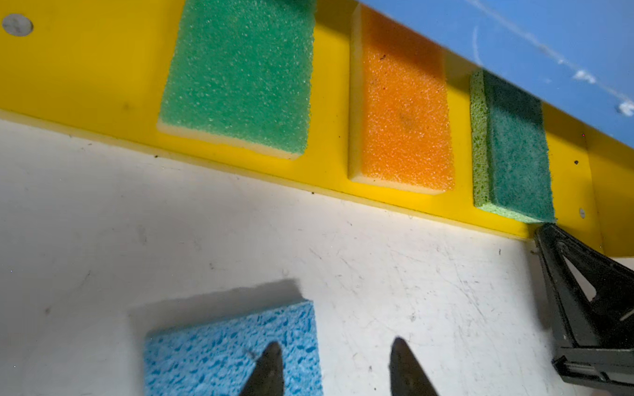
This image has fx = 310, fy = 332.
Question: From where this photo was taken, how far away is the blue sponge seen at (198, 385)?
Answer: approximately 0.142 metres

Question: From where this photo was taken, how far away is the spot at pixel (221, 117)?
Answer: approximately 0.147 metres

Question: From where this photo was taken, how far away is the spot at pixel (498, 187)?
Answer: approximately 0.223 metres

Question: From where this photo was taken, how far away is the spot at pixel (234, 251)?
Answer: approximately 0.171 metres

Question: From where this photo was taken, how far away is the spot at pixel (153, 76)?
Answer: approximately 0.157 metres

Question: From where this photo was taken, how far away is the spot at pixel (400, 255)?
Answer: approximately 0.214 metres

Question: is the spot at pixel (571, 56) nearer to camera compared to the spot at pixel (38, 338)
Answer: yes

